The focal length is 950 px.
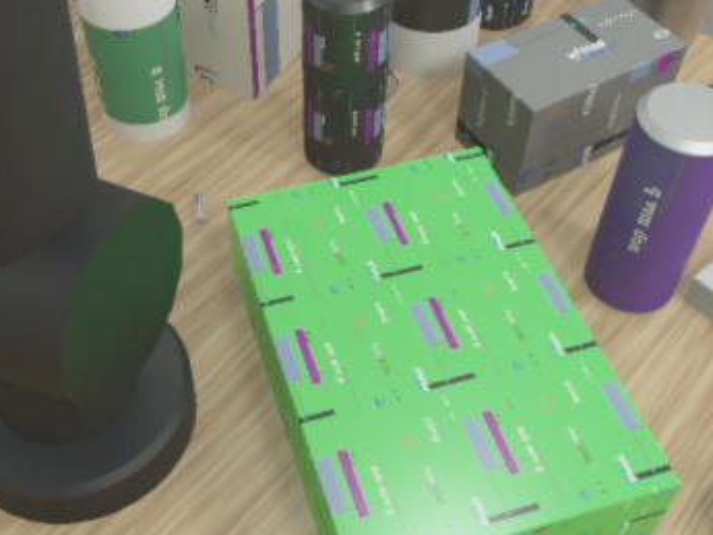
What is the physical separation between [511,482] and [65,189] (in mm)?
227

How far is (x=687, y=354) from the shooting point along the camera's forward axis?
544mm

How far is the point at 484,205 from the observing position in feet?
1.741

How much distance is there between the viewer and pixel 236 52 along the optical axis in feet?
2.121

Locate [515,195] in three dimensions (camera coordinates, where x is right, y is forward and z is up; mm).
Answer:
(102, 617, 47)

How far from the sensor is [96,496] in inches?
17.65

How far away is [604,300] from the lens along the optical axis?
1.831 ft

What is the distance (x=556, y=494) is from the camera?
42.0 cm

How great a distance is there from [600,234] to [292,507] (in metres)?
0.227

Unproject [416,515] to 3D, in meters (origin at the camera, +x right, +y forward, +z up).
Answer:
(0.026, 0.411, -0.106)

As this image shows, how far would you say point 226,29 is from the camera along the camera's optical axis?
636mm

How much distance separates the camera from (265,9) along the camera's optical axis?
63.6cm

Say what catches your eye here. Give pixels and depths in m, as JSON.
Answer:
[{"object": "bottle", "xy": [131, 25], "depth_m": 0.572}, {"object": "box", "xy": [563, 89], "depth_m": 0.576}, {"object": "can", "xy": [662, 195], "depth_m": 0.484}]
